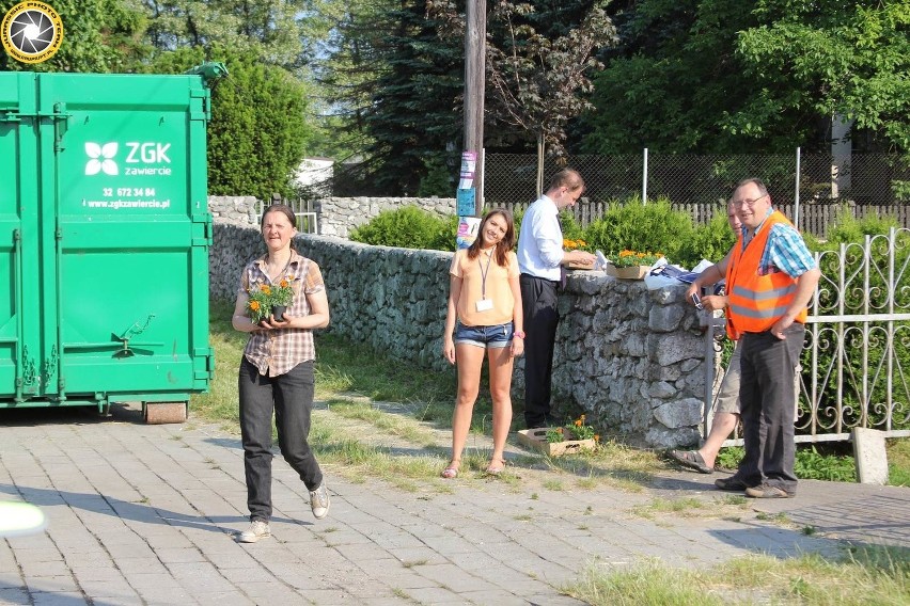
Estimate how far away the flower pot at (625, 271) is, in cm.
882.0
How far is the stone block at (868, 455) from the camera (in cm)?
824.2
